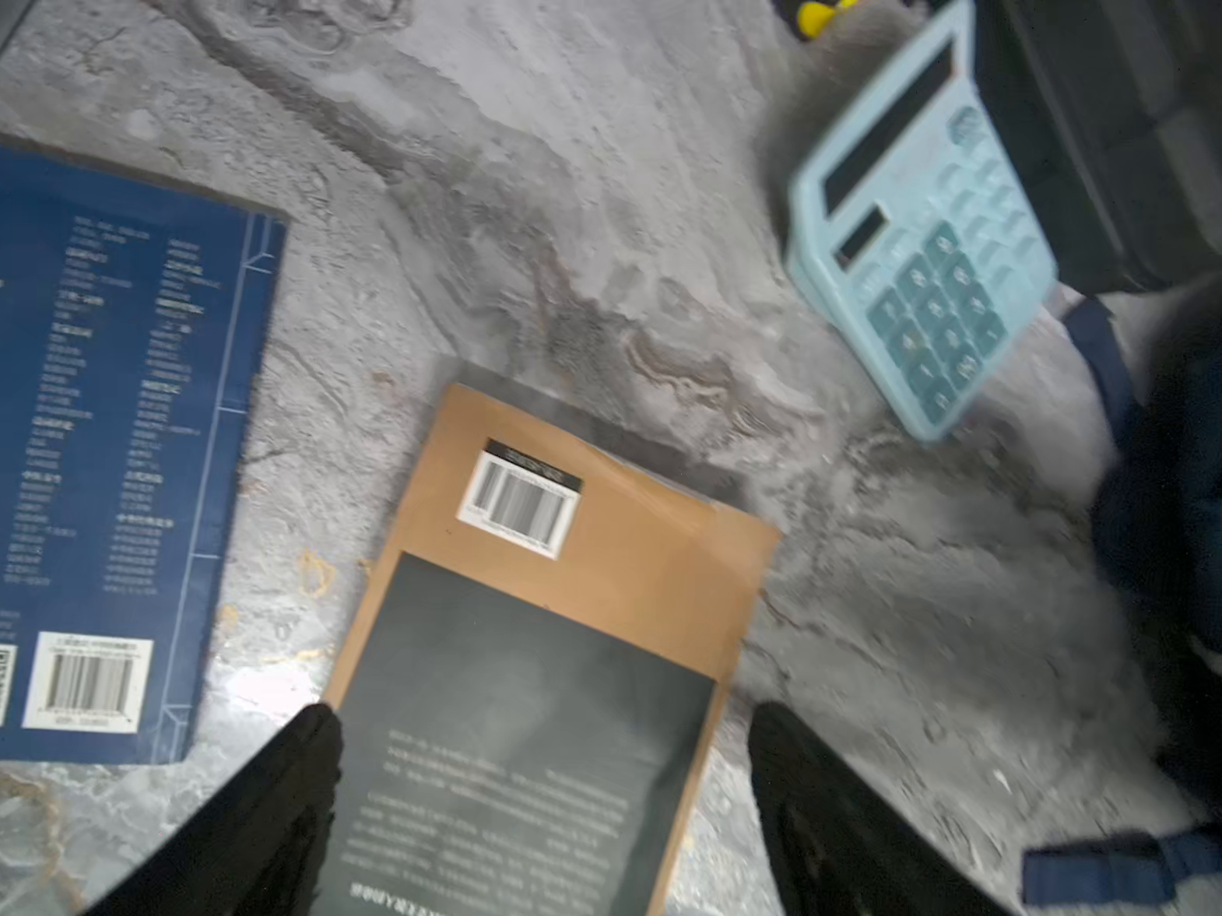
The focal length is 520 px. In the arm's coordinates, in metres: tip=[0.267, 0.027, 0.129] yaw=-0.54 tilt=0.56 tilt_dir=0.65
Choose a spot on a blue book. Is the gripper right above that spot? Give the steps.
Blue book: pixel (43, 303)
Spot straight below the gripper: (488, 606)
Gap right in the image ~ -0.150 m
Gap up in the image ~ 0.102 m
Image right, in the arm's axes = (cos(yaw), sin(yaw)) = (cos(-0.54), sin(-0.54)) = (0.858, -0.514)
Image up, in the arm's axes = (-sin(yaw), cos(yaw)) = (0.514, 0.858)
Move = gap right * image right + gap up * image up = -0.150 * (0.858, -0.514) + 0.102 * (0.514, 0.858) = (-0.076, 0.165) m
Goal = tip + move = (0.267, 0.027) + (-0.076, 0.165) = (0.191, 0.192) m
Distance to move = sqrt((-0.076)**2 + 0.165**2) = 0.182 m
Lined up (within 0.02 m)? 0.182 >= 0.02, so no
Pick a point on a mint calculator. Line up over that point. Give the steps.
Mint calculator: pixel (921, 257)
Spot straight below the gripper: (488, 606)
Gap right in the image ~ 0.190 m
Gap up in the image ~ 0.138 m
Image right, in the arm's axes = (cos(yaw), sin(yaw)) = (cos(-0.54), sin(-0.54)) = (0.858, -0.514)
Image up, in the arm's axes = (-sin(yaw), cos(yaw)) = (0.514, 0.858)
Move = gap right * image right + gap up * image up = 0.190 * (0.858, -0.514) + 0.138 * (0.514, 0.858) = (0.234, 0.021) m
Goal = tip + move = (0.267, 0.027) + (0.234, 0.021) = (0.501, 0.048) m
Distance to move = sqrt(0.234**2 + 0.021**2) = 0.235 m
Already lined up (within 0.02 m)? 0.235 >= 0.02, so no
